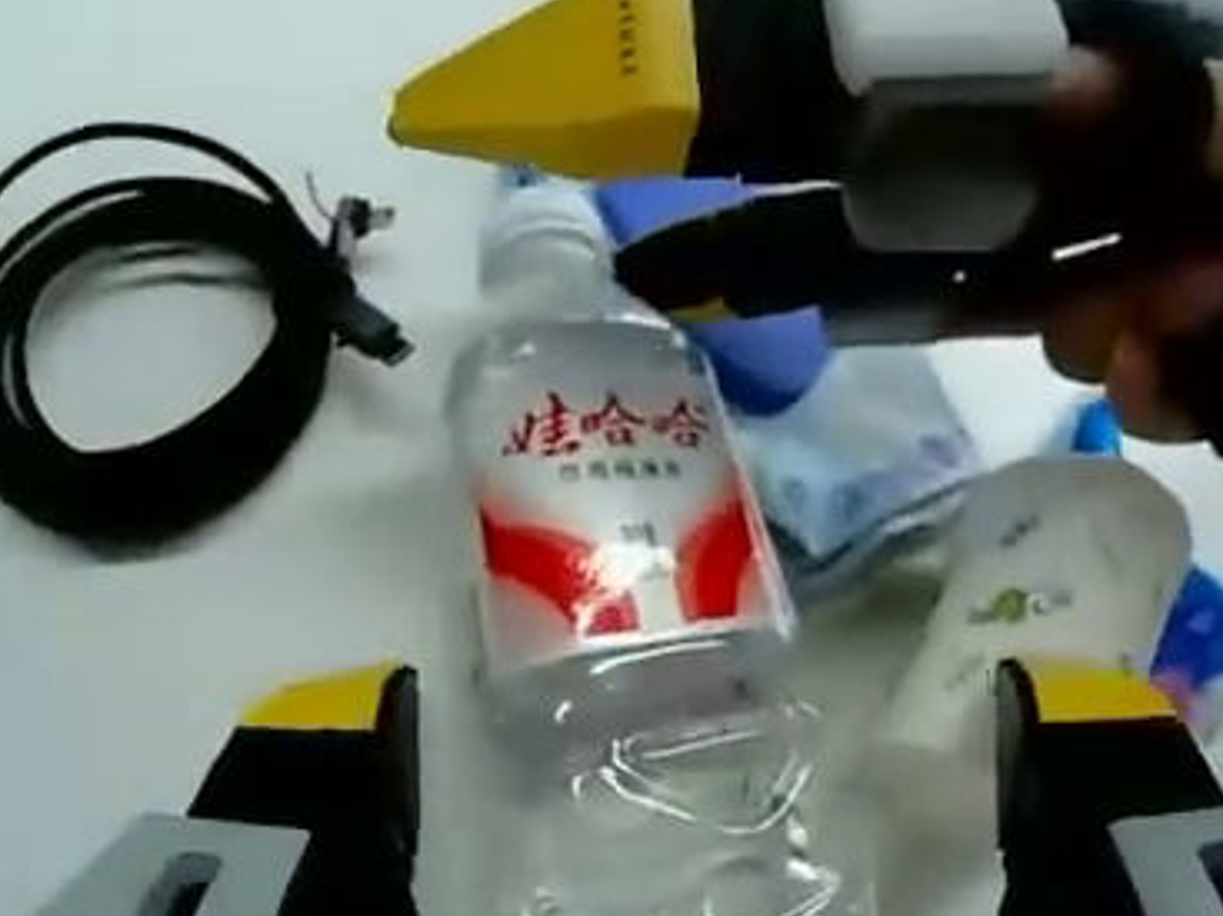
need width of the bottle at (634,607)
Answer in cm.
4.4 cm.

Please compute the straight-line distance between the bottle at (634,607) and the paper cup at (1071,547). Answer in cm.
10.2 cm.

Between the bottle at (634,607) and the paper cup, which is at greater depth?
The paper cup.

